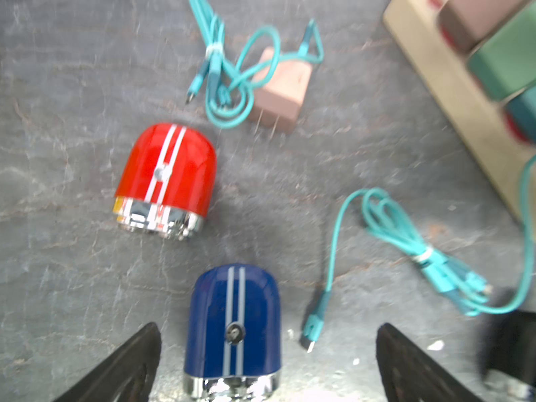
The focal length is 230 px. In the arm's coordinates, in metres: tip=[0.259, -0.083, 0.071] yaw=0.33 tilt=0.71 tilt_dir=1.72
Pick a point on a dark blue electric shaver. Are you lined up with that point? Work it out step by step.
Dark blue electric shaver: at (233, 330)
Going straight down, the gripper lands at: (259, 310)
Gap right in the image ≈ -0.015 m
Gap up in the image ≈ -0.009 m
Image right, in the arm's axes = (cos(yaw), sin(yaw)) = (cos(0.33), sin(0.33)) = (0.946, 0.324)
Image up, in the arm's axes = (-sin(yaw), cos(yaw)) = (-0.324, 0.946)
Move = gap right * image right + gap up * image up = -0.015 * (0.946, 0.324) + (-0.009) * (-0.324, 0.946) = (-0.011, -0.013) m
Goal = tip + move = (0.259, -0.083) + (-0.011, -0.013) = (0.248, -0.096) m
Length of the move = sqrt((-0.011)^2 + (-0.013)^2) = 0.017 m
Lined up (within 0.02 m)? 0.017 < 0.02, so yes
